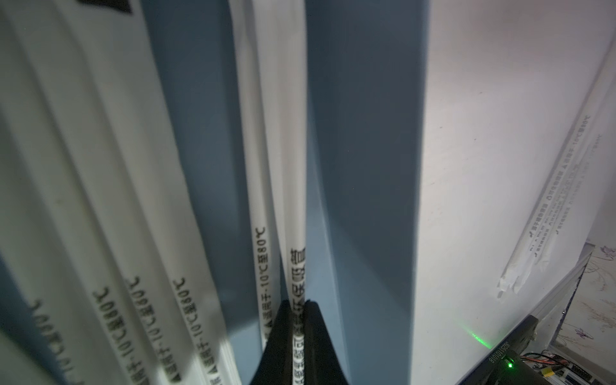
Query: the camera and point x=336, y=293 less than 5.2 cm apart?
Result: No.
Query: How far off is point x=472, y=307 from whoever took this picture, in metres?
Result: Looks like 0.218 m.
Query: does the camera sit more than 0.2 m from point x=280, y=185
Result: No.
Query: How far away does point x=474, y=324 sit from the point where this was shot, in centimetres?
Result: The depth is 23.7 cm.
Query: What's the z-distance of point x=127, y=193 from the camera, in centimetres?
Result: Looks like 6.2 cm.
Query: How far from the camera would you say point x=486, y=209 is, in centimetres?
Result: 16.5 cm from the camera.
